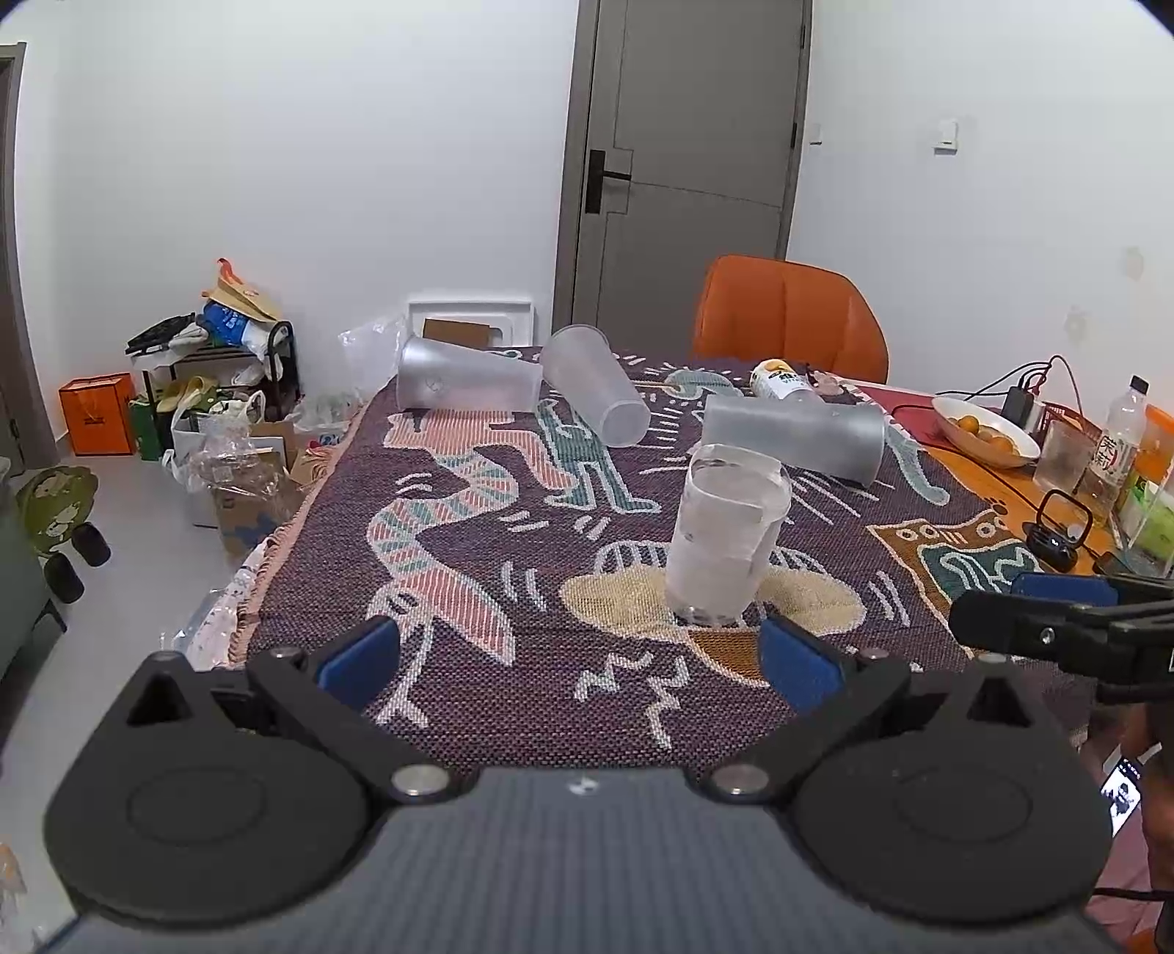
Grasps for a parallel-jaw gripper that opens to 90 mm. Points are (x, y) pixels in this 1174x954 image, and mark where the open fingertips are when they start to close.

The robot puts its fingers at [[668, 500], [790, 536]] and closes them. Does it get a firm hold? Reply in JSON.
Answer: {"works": true}

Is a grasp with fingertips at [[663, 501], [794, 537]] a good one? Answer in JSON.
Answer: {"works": true}

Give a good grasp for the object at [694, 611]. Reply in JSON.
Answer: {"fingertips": [[663, 504], [793, 536]]}

